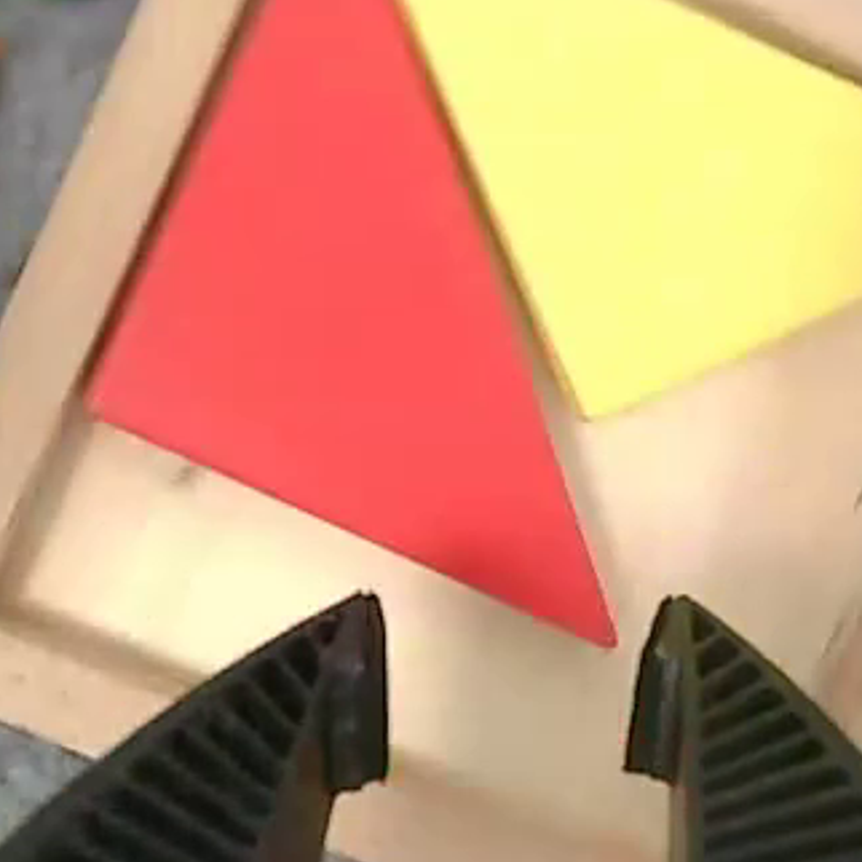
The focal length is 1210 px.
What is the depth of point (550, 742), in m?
0.162
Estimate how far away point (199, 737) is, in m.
0.101
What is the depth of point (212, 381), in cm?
14.6
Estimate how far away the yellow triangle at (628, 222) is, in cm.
15.2
